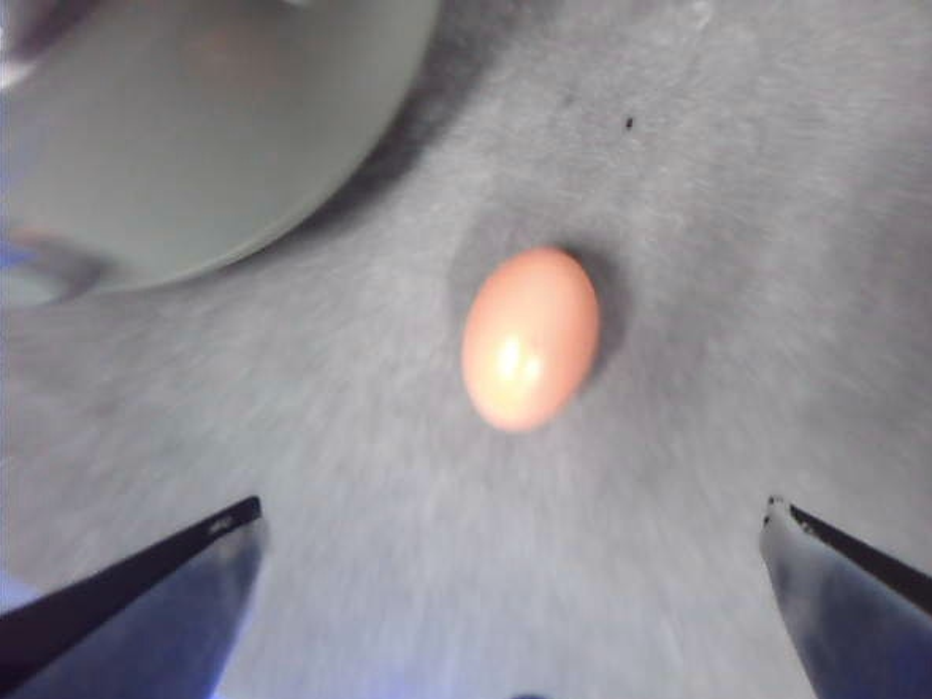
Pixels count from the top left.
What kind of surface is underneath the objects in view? A plain grey surface
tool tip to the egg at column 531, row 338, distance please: around 3.8 inches
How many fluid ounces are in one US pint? 16 US fluid ounces
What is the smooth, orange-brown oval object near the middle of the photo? It looks like a brown egg.
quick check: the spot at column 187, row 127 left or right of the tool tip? left
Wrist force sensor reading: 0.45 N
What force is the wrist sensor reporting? The wrist sensor is reporting a force of 0.45 N.
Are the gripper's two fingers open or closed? Open, spread wide apart
